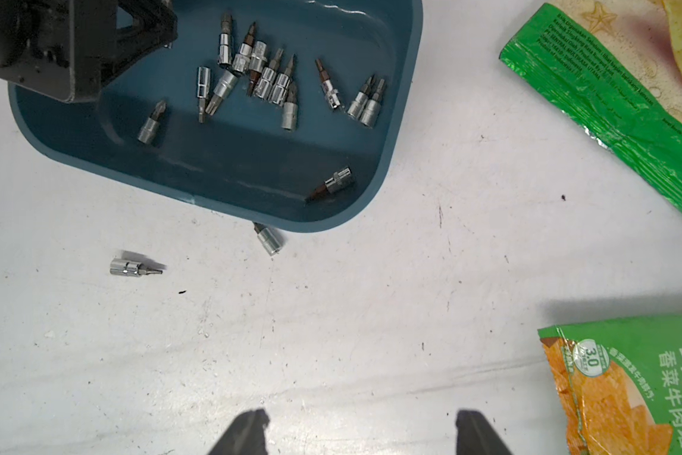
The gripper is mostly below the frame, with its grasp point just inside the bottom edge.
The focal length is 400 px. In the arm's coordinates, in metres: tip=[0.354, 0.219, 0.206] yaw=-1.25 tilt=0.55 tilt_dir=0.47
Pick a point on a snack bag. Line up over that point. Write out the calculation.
Snack bag: at (678, 390)
Where the gripper would land: (389, 305)
Offset right in the picture ≈ 0.176 m
Offset up in the picture ≈ -0.041 m
Picture right, in the arm's axes = (cos(yaw), sin(yaw)) = (cos(-1.25), sin(-1.25)) = (0.315, -0.949)
Picture up, in the arm's axes = (-sin(yaw), cos(yaw)) = (0.949, 0.315)
Move = offset right * picture right + offset up * picture up = 0.176 * (0.315, -0.949) + (-0.041) * (0.949, 0.315) = (0.017, -0.180) m
Target = tip + move = (0.354, 0.219) + (0.017, -0.180) = (0.371, 0.039) m
Distance to move = sqrt(0.017^2 + (-0.180)^2) = 0.181 m
Lined up before moving (within 0.02 m)? 0.181 >= 0.02, so no
